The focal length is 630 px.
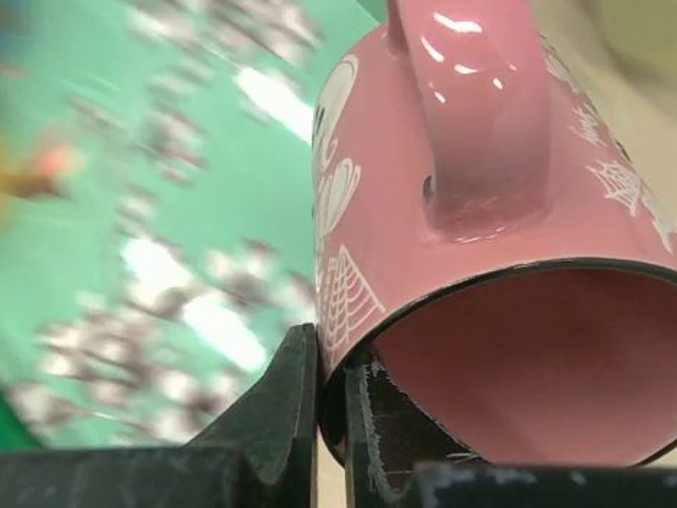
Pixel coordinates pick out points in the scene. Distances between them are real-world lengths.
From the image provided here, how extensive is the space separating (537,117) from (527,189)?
13 mm

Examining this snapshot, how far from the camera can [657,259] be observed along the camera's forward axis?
105 mm

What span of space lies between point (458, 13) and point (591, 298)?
0.093 m

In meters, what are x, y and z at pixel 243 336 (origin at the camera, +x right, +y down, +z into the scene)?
(-0.052, 0.046, 0.344)

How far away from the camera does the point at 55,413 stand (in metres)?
0.364

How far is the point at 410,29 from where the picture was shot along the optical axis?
93mm

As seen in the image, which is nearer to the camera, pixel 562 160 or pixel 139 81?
pixel 562 160

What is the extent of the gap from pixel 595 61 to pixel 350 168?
226mm

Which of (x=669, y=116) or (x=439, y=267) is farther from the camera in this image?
(x=669, y=116)

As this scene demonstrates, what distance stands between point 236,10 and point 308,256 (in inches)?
5.64

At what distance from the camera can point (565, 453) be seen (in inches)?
5.83

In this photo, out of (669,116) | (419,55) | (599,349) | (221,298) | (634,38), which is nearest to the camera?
(419,55)

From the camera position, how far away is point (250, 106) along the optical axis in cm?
34.7

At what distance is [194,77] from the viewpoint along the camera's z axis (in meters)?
0.355

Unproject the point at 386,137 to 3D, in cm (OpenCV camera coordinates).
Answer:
(1.0, -2.5, 13.6)

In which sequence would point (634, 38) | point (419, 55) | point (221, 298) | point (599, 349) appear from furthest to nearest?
point (221, 298)
point (634, 38)
point (599, 349)
point (419, 55)

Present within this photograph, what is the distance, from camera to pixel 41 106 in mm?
377

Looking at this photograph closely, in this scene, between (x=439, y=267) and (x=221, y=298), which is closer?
(x=439, y=267)

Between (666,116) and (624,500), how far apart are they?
31.8cm

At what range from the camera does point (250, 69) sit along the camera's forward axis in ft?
1.142

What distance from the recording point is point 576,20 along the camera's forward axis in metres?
0.315

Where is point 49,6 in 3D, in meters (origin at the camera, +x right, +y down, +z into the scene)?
(-0.174, -0.149, 0.378)

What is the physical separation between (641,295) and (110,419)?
0.308m
